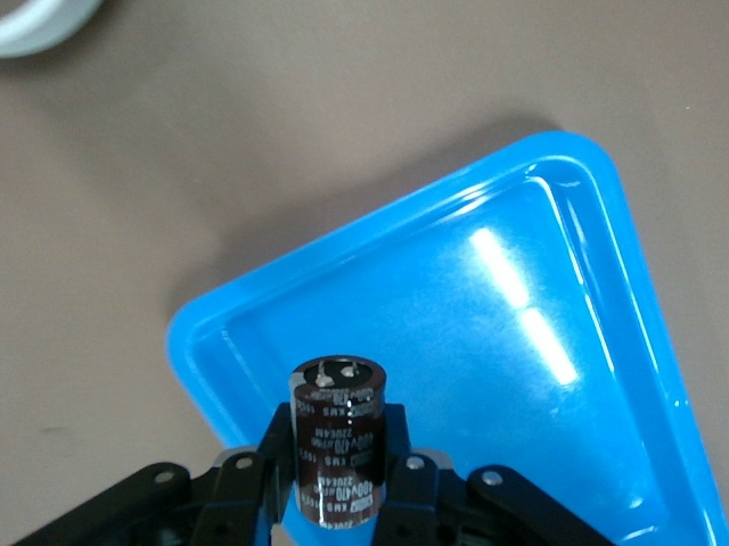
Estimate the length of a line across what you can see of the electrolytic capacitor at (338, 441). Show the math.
Real span ≈ 2.7 cm
Opposite edges: (294, 441), (384, 441)
Span in the image = 384 - 294 = 90 px
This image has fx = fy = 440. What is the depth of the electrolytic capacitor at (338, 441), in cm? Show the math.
Depth = focal length * real span / span in the image = 440 * 2.7 / 90 = 13.2 cm
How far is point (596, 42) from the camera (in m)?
0.23
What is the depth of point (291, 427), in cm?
14.3
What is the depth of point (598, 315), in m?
0.27
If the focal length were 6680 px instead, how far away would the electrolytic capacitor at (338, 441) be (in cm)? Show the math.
Depth = focal length * real span / span in the image = 6680 * 2.7 / 90 = 200.4 cm
